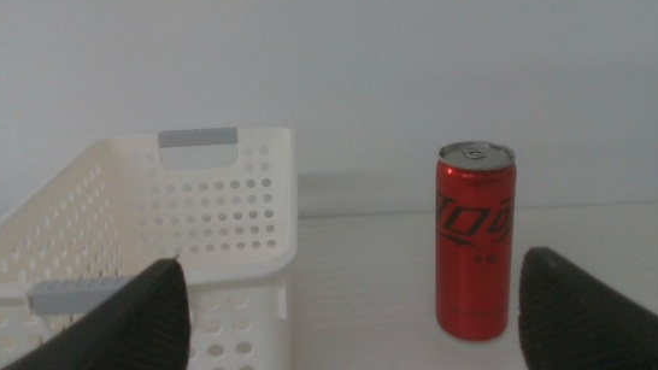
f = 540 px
What is the depth value of the slim red soda can at (476, 241)? (Unit: millimeters) Tell me briefly.
Close to 395 mm.
Estimate the actual length of the slim red soda can at (476, 241). (Unit: millimeters) Answer in a sentence.
It comes to about 158 mm.
For my lab report, what is the width of the slim red soda can at (476, 241)? (Unit: millimeters) Tell me briefly.
Just about 55 mm.
